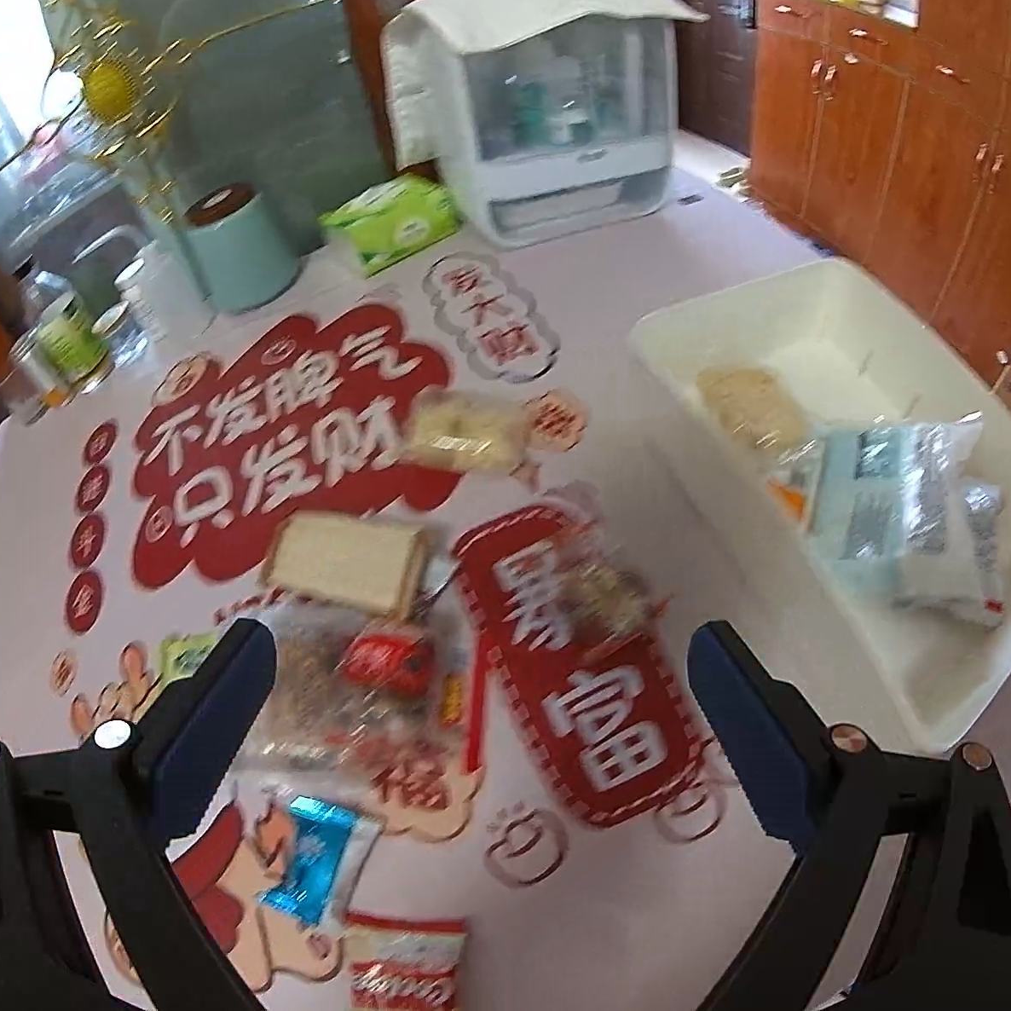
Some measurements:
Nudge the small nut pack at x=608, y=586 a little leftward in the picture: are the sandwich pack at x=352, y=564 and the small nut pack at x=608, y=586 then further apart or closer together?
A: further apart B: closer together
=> B
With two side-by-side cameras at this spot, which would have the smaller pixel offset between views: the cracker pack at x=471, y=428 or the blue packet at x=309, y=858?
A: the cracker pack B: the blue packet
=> A
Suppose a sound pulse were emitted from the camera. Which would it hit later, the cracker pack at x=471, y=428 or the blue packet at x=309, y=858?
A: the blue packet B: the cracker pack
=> B
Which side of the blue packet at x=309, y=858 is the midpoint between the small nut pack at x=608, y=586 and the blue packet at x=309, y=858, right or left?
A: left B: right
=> B
